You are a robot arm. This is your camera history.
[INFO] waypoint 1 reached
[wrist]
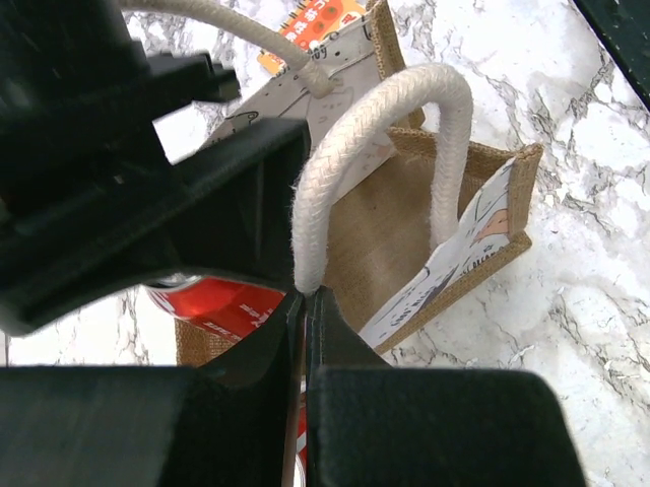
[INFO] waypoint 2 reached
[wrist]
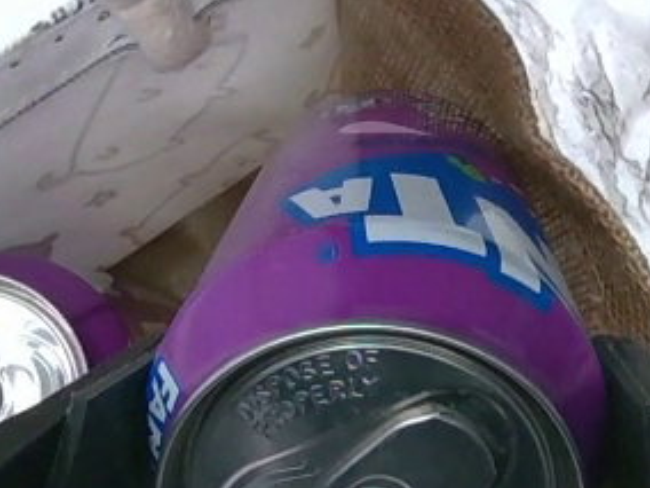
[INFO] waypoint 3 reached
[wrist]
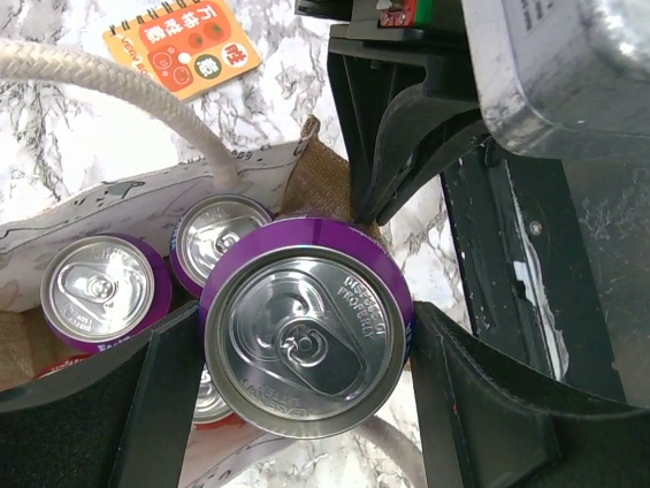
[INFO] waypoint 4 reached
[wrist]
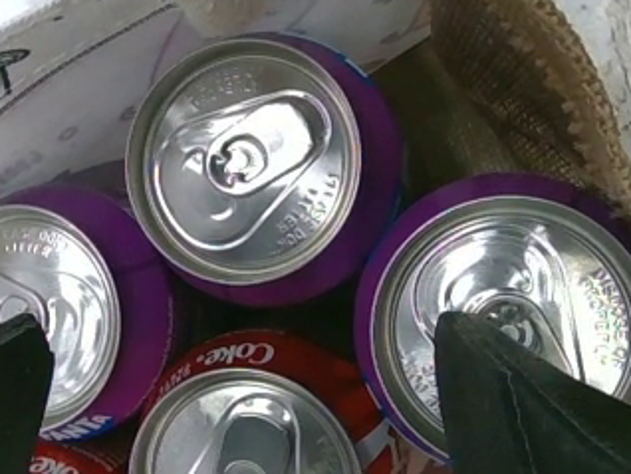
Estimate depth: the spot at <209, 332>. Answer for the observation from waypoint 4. 20.0 cm
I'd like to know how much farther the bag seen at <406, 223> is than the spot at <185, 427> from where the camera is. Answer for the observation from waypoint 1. 29.5 cm
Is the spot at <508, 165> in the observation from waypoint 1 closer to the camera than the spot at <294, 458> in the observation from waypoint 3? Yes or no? yes
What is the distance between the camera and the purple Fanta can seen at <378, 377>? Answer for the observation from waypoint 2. 10.5 cm
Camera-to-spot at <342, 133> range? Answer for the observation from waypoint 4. 16.6 cm
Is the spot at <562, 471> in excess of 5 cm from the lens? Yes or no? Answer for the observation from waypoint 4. yes
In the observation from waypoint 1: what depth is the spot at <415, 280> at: 18.4 cm
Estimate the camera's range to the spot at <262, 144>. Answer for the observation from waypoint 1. 12.0 cm
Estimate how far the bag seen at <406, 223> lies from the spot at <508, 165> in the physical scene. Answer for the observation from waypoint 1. 17.0 cm
